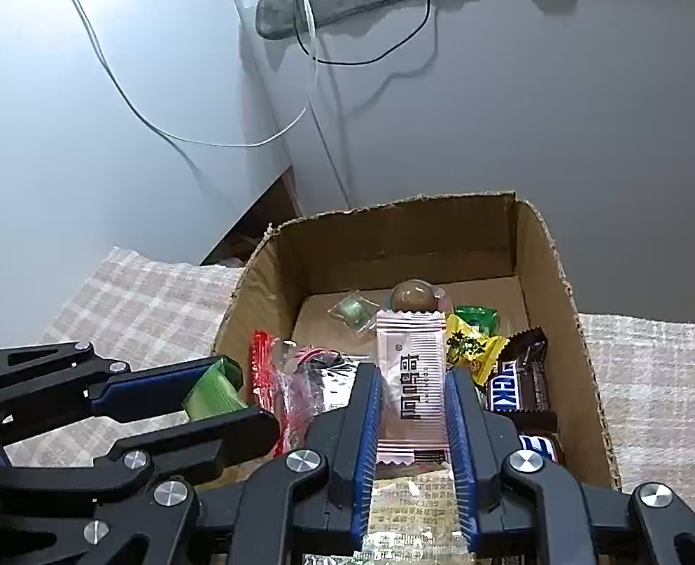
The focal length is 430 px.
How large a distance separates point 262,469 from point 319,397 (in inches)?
4.55

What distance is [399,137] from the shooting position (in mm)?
668

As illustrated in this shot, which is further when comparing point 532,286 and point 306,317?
point 306,317

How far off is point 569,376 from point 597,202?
527 mm

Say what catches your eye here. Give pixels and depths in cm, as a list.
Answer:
- green packet (213,391): 14.7 cm

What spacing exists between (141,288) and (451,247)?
1.017 ft

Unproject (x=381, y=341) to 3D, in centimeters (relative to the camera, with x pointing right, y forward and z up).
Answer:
(1.0, 13.1, -1.8)

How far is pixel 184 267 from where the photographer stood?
406 mm

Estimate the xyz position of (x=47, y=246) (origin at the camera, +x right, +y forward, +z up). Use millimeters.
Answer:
(-364, 426, 38)

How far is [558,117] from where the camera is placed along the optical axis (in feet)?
1.709

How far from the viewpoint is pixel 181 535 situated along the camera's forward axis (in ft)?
0.204

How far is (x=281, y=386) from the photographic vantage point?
0.663 feet

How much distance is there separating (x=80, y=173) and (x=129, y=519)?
51.8cm

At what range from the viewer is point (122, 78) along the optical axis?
0.472 meters

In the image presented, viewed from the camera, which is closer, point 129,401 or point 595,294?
point 129,401

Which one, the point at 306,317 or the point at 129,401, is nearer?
the point at 129,401

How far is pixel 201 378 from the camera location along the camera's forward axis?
0.493 ft

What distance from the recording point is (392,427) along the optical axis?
0.120m
